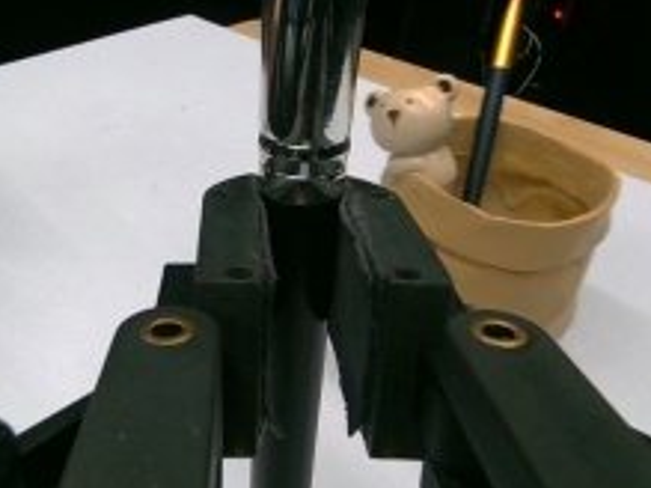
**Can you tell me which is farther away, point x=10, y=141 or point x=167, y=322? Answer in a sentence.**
Checking point x=10, y=141 against point x=167, y=322, the farther from the camera turns out to be point x=10, y=141.

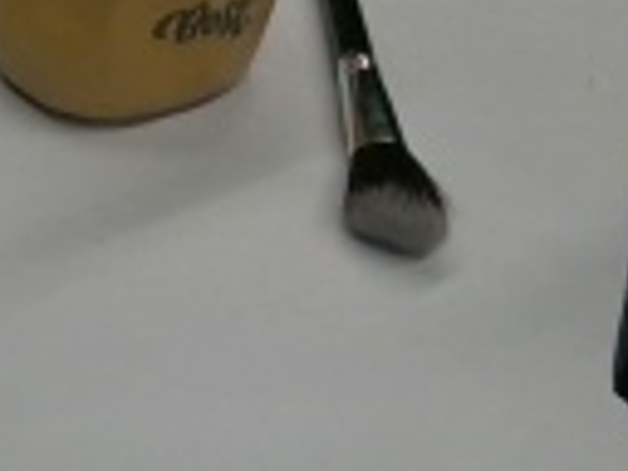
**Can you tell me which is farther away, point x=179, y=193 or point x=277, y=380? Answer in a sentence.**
Checking point x=179, y=193 against point x=277, y=380, the farther from the camera turns out to be point x=179, y=193.

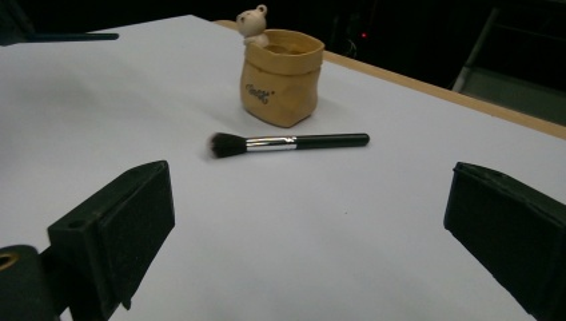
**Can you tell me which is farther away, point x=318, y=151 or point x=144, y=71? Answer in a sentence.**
Checking point x=318, y=151 against point x=144, y=71, the farther from the camera turns out to be point x=144, y=71.

